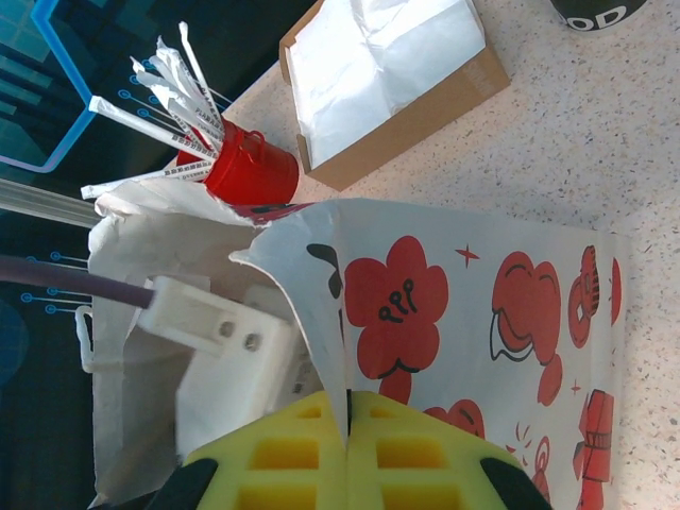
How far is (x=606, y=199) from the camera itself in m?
0.305

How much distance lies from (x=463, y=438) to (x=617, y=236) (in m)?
0.275

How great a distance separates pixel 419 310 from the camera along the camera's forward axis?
0.132m

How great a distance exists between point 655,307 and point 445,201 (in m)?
0.182

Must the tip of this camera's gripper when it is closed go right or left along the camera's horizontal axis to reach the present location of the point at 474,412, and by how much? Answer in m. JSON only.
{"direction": "right", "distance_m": 0.047}

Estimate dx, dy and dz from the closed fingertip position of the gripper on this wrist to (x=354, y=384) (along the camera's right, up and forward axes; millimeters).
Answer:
(2, 2, 16)

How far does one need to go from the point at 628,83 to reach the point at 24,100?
771 millimetres

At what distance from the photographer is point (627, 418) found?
0.891 ft

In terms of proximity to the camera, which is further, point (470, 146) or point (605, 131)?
point (470, 146)

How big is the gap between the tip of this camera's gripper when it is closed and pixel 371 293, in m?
0.037

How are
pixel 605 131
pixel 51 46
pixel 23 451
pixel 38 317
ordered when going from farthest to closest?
pixel 38 317
pixel 23 451
pixel 51 46
pixel 605 131

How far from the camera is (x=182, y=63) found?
0.392 metres

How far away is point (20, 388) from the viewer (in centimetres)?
69.4

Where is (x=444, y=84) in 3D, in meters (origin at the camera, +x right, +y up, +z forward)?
(0.089, 0.150, 0.356)

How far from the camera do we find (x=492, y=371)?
6.28 inches

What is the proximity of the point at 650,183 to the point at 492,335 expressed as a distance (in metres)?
0.220

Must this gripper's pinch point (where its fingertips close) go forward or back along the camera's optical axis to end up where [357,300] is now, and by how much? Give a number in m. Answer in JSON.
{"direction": "forward", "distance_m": 0.022}

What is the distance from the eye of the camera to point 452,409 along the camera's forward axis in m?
0.141

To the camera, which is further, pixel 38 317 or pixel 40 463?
pixel 38 317

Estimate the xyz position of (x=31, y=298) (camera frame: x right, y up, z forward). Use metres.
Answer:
(-0.570, -0.071, 0.757)

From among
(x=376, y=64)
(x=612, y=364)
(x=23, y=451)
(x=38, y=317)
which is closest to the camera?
(x=612, y=364)

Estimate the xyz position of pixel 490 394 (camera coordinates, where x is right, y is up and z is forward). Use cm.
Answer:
(5.7, -5.2, 15.9)

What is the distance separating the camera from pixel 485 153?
14.71 inches

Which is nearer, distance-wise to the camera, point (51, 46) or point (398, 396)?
point (398, 396)

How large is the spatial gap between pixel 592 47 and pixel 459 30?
0.352 ft

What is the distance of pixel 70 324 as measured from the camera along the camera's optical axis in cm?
78.9

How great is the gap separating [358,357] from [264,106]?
57.3 centimetres
